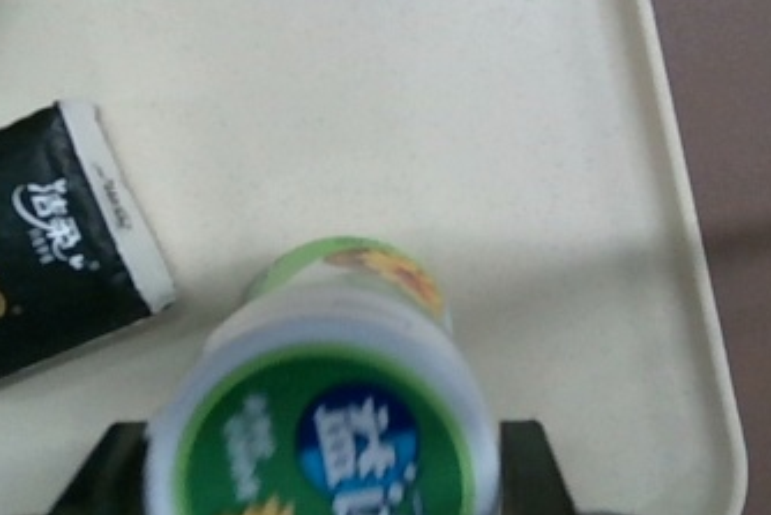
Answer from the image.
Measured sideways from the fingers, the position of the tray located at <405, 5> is 0.013 meters to the right.
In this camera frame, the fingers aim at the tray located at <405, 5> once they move up.
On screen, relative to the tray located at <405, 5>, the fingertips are lower.
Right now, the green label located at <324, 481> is 0.026 meters from the gripper tips.
